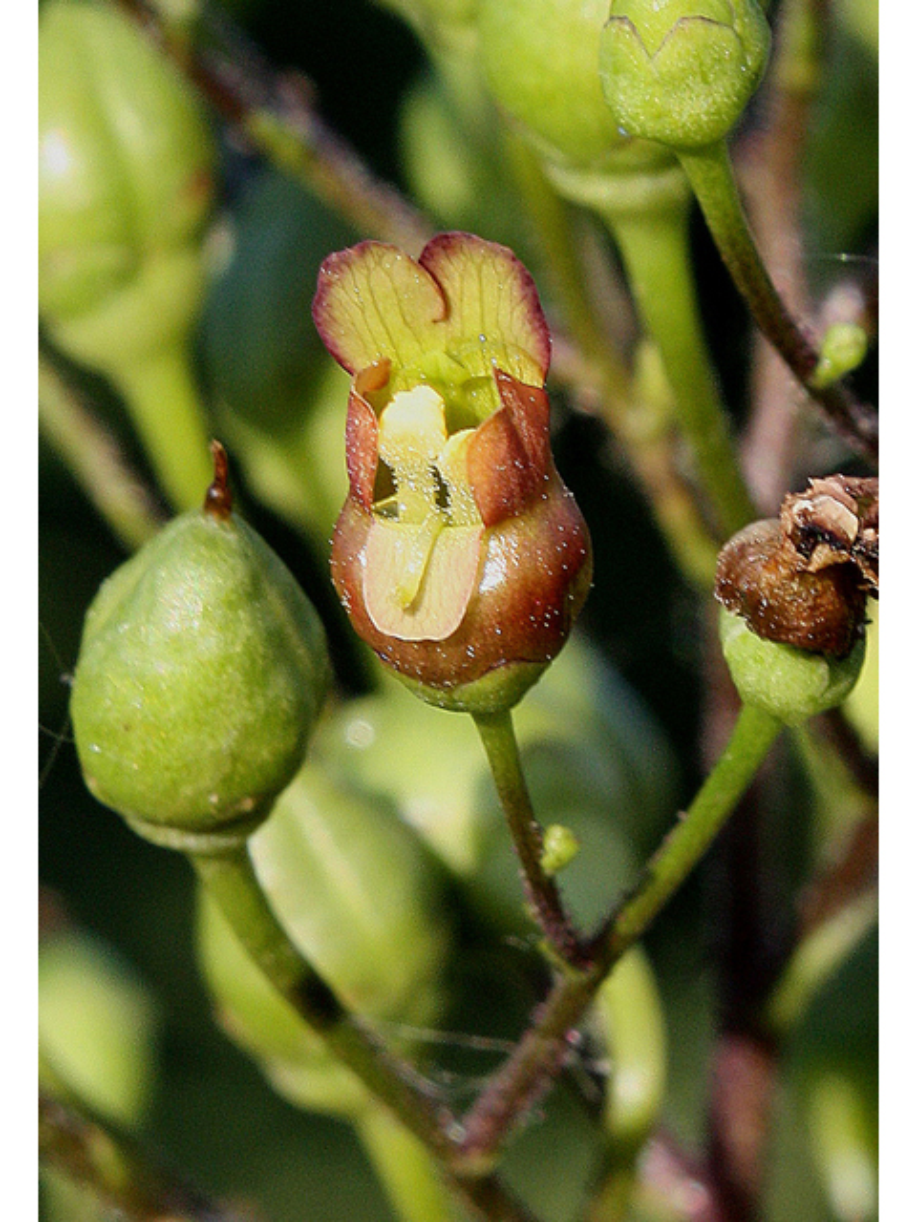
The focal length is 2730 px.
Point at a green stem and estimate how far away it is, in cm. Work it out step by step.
Location: (616, 942)
Edges: (467, 1156), (768, 716)
Apparent size = sqrt((768 - 467)^2 + (1156 - 716)^2) = 533 px
Real size ≈ 1.2 cm
Depth = focal length * real size / apparent size = 2730 * 1.2 / 533 = 6.1 cm
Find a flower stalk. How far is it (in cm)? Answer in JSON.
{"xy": [767, 294], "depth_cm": 5.9}
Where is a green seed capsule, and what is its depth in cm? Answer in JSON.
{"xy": [197, 680], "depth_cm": 5.6}
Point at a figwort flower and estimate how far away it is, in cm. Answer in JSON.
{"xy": [451, 470], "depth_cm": 5.2}
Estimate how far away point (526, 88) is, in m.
0.06
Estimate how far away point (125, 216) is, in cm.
7.8
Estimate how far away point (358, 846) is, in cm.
7.3
